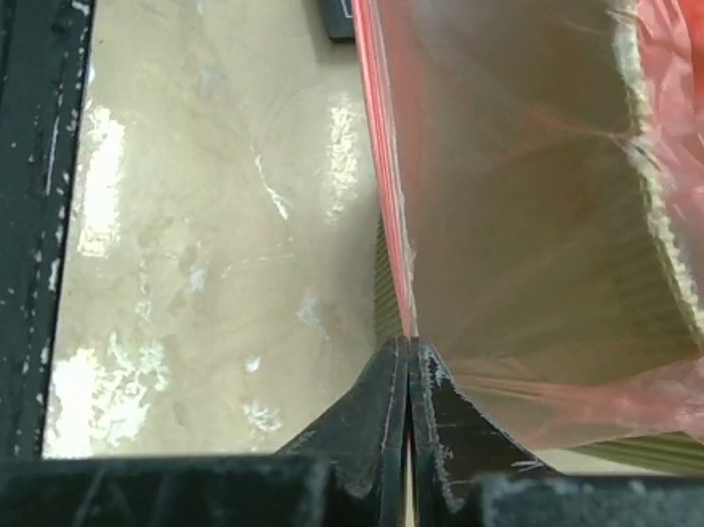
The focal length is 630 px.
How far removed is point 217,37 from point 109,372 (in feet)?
0.728

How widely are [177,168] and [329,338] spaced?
14.0 cm

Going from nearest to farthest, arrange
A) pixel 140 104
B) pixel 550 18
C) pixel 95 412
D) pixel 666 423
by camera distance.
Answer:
1. pixel 666 423
2. pixel 550 18
3. pixel 95 412
4. pixel 140 104

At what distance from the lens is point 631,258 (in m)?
0.122

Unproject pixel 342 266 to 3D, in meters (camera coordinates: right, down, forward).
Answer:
(-0.005, 0.002, 0.405)

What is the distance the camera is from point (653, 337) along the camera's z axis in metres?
0.121

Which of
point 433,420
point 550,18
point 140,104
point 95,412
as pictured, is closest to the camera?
point 433,420

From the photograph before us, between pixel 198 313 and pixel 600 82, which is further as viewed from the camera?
pixel 198 313

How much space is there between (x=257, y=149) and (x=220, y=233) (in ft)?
0.197

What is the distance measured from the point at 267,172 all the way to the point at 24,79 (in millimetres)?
148

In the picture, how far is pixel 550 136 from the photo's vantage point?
0.463 feet

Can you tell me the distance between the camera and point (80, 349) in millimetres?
364

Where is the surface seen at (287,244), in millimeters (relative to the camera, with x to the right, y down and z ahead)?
(-39, -12, 402)

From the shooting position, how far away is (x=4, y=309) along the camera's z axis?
0.358 metres

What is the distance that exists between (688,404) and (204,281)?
311 mm

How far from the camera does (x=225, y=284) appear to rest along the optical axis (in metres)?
0.388

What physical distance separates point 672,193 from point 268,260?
30.0 cm

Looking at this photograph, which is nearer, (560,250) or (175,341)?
(560,250)

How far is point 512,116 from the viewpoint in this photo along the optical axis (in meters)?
0.152

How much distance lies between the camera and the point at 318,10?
0.443 metres

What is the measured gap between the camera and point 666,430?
0.119 metres

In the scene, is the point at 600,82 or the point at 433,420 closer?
the point at 433,420

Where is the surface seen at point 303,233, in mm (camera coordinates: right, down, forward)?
(-30, -19, 406)
